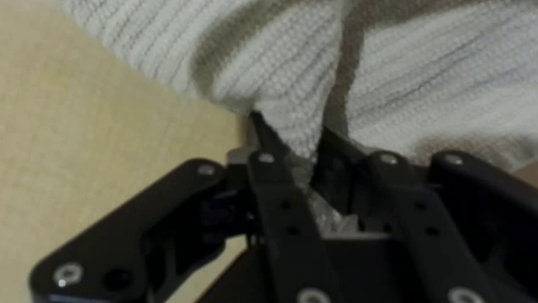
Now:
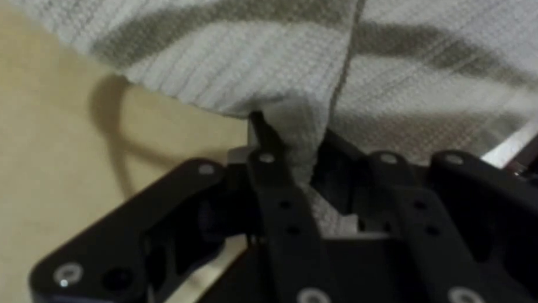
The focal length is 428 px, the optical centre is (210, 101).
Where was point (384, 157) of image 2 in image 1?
on the gripper
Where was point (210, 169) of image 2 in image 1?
on the gripper
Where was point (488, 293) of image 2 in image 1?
on the gripper
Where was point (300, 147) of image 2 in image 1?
moved
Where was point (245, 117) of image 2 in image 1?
on the gripper
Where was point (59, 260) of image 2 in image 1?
on the gripper
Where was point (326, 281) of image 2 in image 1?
on the gripper
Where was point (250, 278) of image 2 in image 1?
on the gripper
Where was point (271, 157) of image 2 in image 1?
on the gripper
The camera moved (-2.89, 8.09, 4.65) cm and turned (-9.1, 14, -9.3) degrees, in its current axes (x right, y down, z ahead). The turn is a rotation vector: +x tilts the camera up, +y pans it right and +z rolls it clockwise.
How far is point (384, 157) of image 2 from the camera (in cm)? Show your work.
In image 1: it moves with the camera, so can't triangulate
Depth by eye ≈ 12.5 cm
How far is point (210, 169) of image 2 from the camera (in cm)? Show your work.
In image 1: it moves with the camera, so can't triangulate
Depth by eye ≈ 12.0 cm
